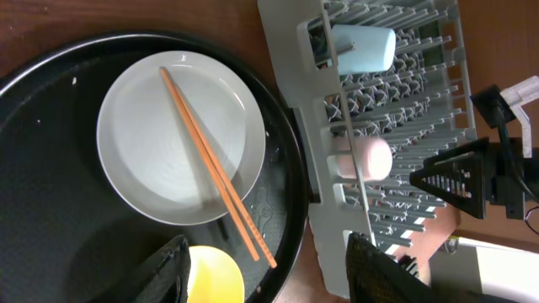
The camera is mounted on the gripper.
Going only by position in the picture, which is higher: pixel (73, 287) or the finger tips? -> In the picture, the finger tips appear higher than pixel (73, 287).
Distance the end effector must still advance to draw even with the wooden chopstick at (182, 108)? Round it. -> About 22 cm along the axis.
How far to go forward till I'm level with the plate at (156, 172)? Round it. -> About 18 cm, forward only.
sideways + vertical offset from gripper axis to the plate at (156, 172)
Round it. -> It's 12 cm to the left and 7 cm down.
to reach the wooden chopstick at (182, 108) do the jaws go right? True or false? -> false
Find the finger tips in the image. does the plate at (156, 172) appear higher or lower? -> In the image, the plate at (156, 172) appears higher than the finger tips.
